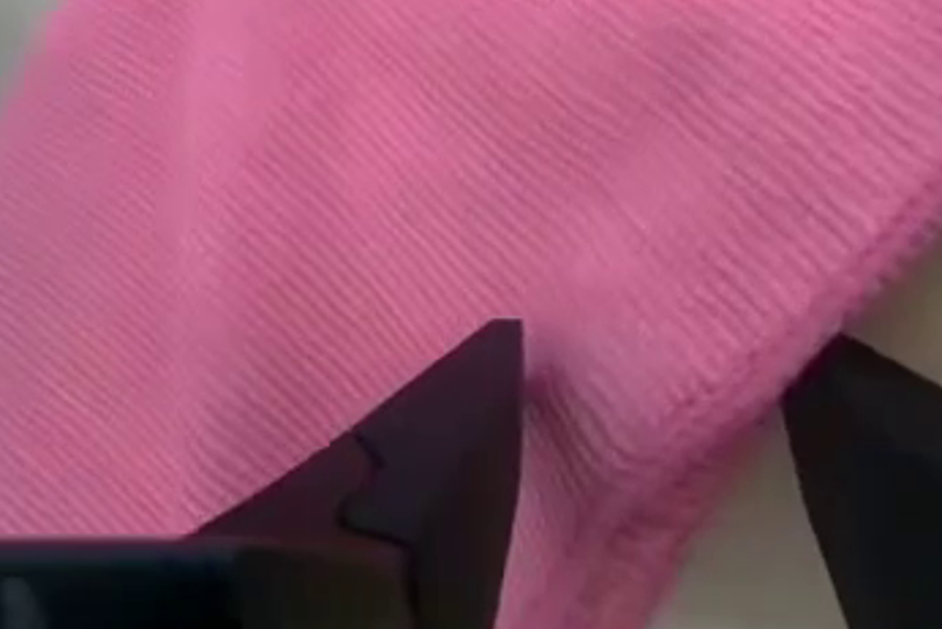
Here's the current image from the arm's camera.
Looking at this photo, what's the depth of the towel at (586, 6)? Roughly is fine. Reply in plain English.
Close to 12 cm.
how much left or right till im lined up with the towel at (586, 6)
Roughly is fine. Reply in plain English.
About 1 cm to the left.
